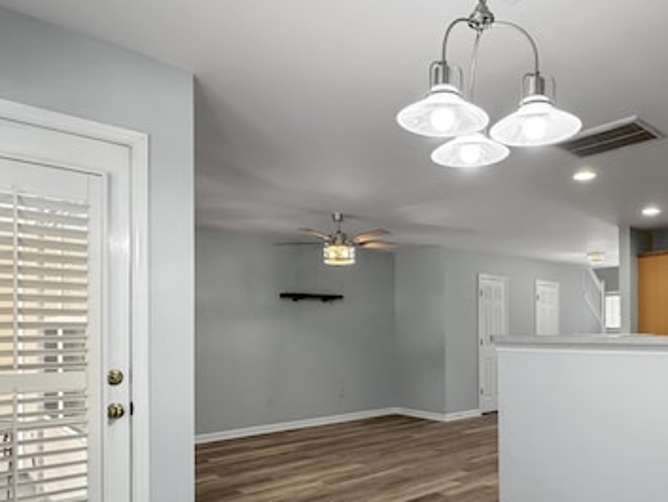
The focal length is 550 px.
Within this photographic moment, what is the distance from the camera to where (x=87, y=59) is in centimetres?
254

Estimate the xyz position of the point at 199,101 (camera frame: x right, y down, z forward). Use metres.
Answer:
(-0.68, -0.75, 3.14)

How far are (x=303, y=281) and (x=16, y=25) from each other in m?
5.25

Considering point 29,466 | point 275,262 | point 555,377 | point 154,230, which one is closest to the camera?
point 29,466

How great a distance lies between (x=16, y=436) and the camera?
2125mm

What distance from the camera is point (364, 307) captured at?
797 cm

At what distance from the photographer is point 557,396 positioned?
3031 millimetres

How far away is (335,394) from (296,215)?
2.95 metres

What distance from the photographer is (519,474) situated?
3.17m

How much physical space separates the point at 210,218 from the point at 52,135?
146 inches

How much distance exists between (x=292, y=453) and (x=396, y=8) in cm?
456

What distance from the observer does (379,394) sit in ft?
26.1

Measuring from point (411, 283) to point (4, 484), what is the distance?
645cm

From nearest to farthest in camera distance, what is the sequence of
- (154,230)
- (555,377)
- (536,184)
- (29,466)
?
(29,466) → (154,230) → (555,377) → (536,184)

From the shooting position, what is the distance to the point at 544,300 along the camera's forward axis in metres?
8.93

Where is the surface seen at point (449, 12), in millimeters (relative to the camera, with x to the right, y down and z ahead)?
(454, -888, 2195)

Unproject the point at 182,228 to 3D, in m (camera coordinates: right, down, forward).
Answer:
(-0.67, -0.08, 2.64)

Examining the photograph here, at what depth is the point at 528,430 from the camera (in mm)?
3162

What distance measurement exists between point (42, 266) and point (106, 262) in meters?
0.23

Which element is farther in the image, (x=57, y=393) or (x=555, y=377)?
(x=555, y=377)

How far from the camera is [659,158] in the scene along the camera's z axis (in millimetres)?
3699

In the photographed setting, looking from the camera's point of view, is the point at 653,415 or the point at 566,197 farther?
the point at 566,197
